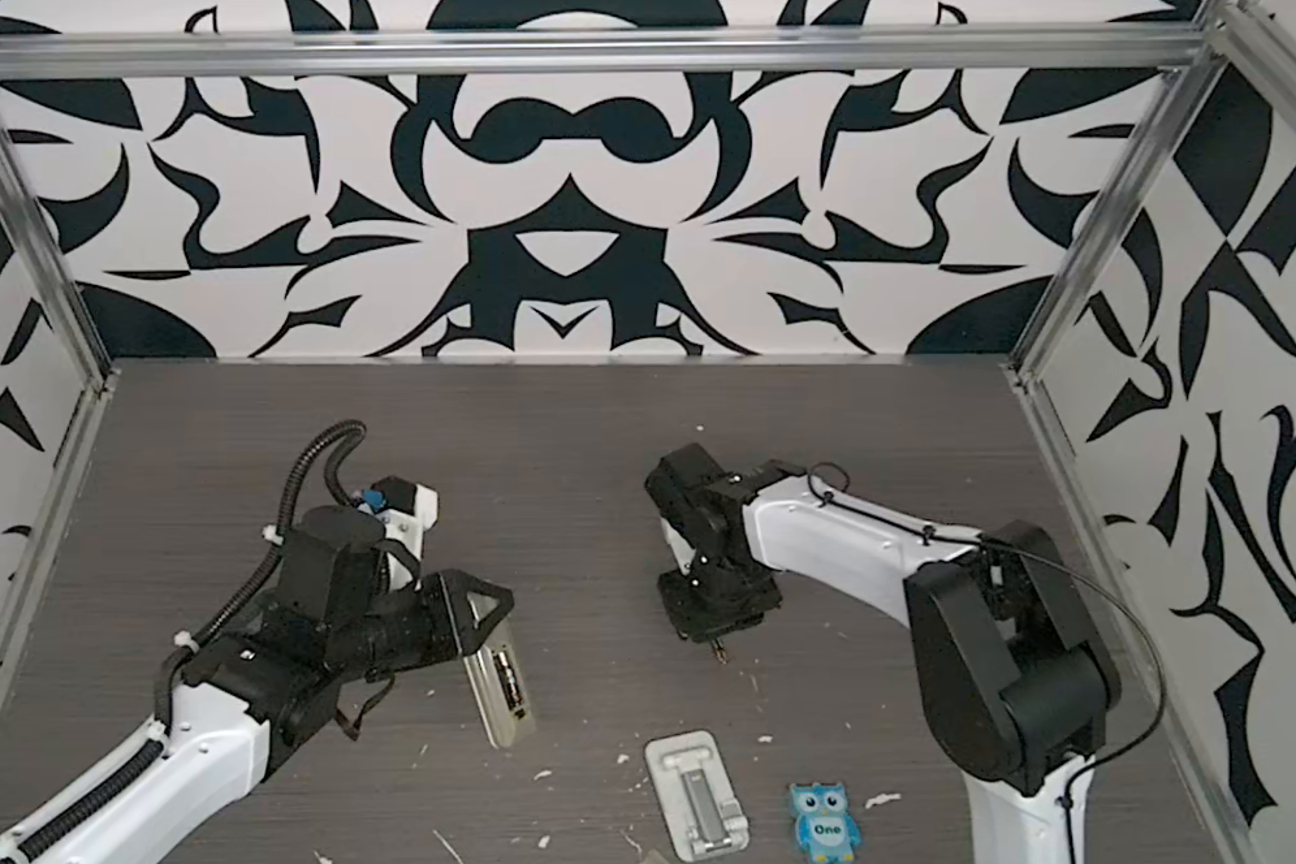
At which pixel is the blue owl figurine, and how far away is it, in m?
(825, 828), 0.852 m
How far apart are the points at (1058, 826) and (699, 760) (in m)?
0.346
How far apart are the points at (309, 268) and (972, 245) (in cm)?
77.8
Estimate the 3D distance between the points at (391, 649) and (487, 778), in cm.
25.9
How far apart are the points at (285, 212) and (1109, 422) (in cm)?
96.8
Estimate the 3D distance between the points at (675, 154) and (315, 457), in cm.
62.3
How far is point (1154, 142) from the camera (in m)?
1.017
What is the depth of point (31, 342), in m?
1.140
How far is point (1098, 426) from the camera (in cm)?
114.7
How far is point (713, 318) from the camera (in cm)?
123.4
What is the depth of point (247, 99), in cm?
100.7
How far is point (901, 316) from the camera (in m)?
1.228
